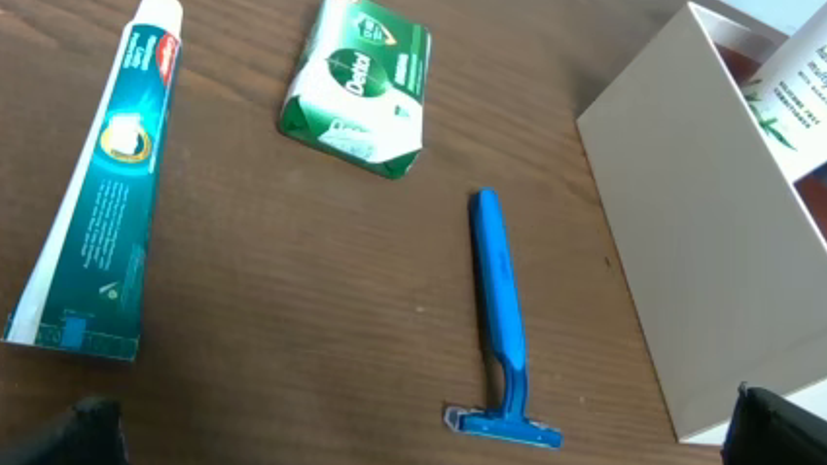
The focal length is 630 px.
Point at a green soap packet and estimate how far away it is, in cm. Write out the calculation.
Pixel: (351, 113)
Opposite edges: (302, 57), (422, 104)
Span in pixels = sqrt((422 - 302)^2 + (104 - 57)^2) = 129 px
Physical span ≈ 5.4 cm
Depth = focal length * physical span / span in pixels = 630 * 5.4 / 129 = 26.4 cm
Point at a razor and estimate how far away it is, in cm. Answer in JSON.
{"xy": [501, 423], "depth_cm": 21.7}
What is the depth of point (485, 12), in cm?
40.8
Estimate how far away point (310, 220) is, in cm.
24.5
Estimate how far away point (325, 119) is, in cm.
25.2
